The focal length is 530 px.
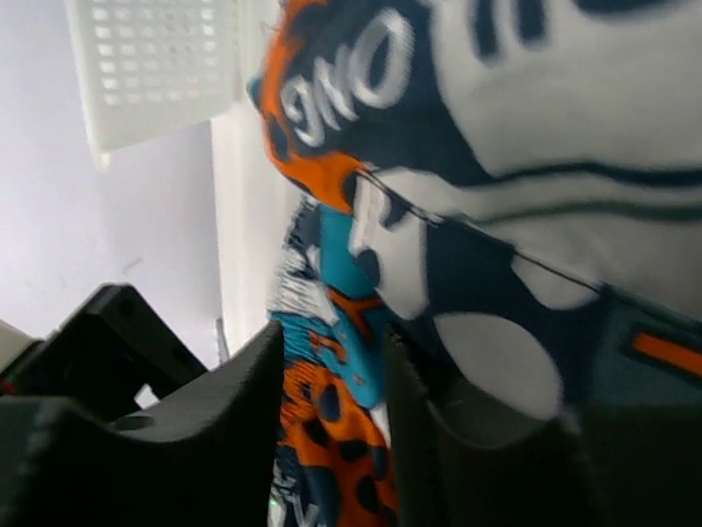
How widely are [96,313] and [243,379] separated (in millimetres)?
165

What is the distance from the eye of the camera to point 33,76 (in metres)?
0.545

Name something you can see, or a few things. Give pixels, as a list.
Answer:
- print fabric (344,425)

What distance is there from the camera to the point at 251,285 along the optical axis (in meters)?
0.503

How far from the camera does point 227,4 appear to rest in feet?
1.160

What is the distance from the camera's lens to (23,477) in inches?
1.19

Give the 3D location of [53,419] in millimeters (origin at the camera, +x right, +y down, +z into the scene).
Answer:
(-19, 10, 32)

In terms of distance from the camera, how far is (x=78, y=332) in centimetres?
22.3

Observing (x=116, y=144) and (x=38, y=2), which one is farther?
(x=38, y=2)

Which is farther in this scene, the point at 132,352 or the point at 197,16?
the point at 197,16

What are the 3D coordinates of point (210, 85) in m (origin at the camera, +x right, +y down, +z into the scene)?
(-0.103, -0.130, 0.376)

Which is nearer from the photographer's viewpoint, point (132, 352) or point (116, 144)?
point (132, 352)

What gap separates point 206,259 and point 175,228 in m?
0.070

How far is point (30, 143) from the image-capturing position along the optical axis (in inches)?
22.90

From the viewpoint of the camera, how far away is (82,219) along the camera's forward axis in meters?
0.655

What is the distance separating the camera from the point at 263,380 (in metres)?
0.088

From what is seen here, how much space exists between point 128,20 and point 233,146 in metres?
0.167

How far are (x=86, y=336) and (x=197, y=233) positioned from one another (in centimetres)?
52.0
